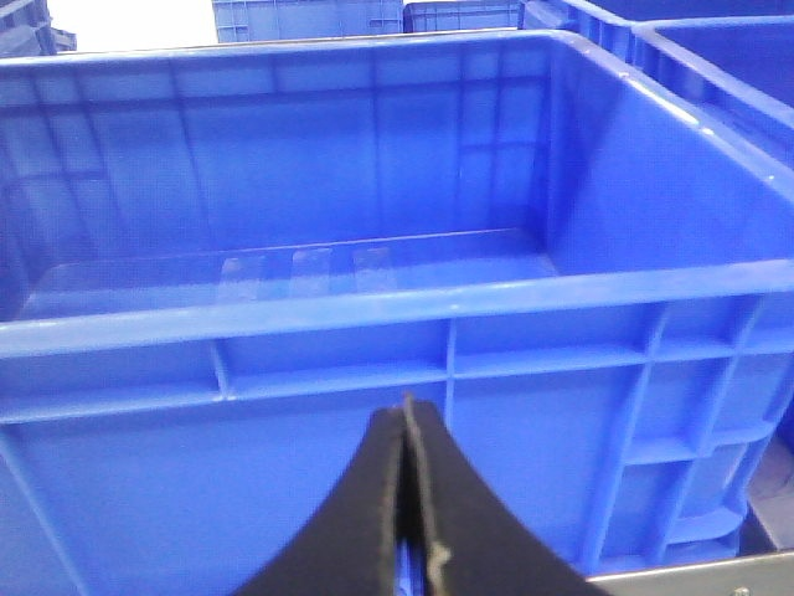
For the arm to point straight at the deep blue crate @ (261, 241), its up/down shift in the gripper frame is 7.3 centimeters down.
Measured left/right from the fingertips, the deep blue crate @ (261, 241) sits 11.5 centimeters to the left.
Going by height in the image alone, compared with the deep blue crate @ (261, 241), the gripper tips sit lower.
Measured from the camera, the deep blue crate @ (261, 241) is 50.4 centimeters away.
